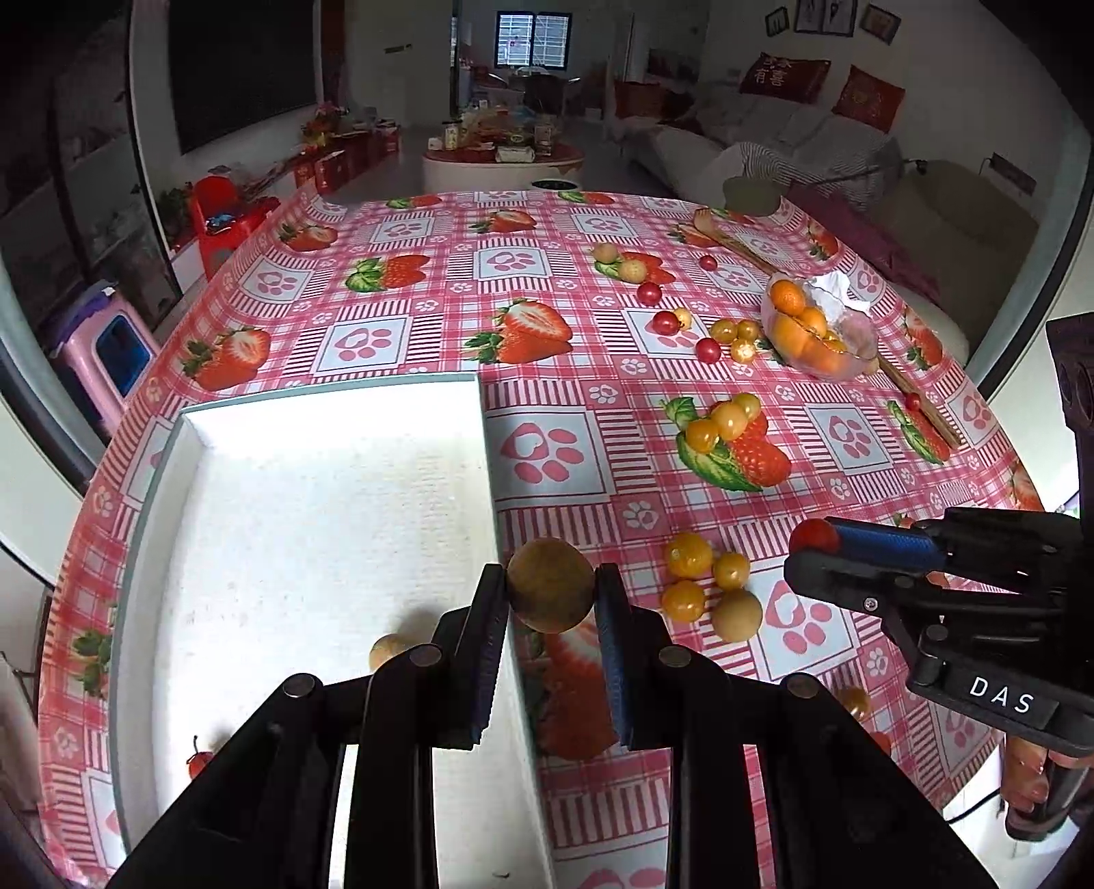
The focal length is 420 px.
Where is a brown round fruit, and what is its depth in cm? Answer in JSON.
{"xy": [548, 575], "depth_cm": 10.9}
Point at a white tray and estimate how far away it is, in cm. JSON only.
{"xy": [309, 523], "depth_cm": 20.0}
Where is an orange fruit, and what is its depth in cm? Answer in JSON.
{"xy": [788, 297], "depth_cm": 31.6}
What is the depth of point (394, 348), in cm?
29.6
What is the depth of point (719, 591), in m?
0.202
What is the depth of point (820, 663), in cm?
17.7
